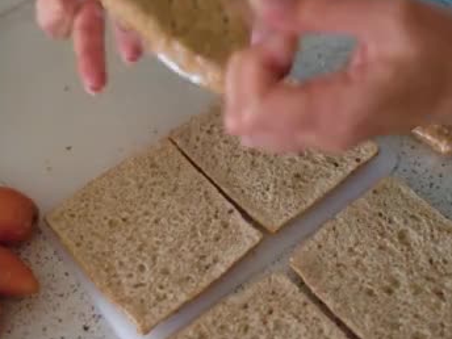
the bread slice near (151, 233) distance from lens:
79 centimeters
estimated depth of pixel (251, 86):
60 centimeters
pixel (376, 266) camera distance:
77 centimeters
pixel (92, 12) camera distance:
76 centimeters
pixel (5, 145) depth value:
85 centimeters
measured distance pixel (92, 12) to the bread slice near (151, 233):
15 centimeters
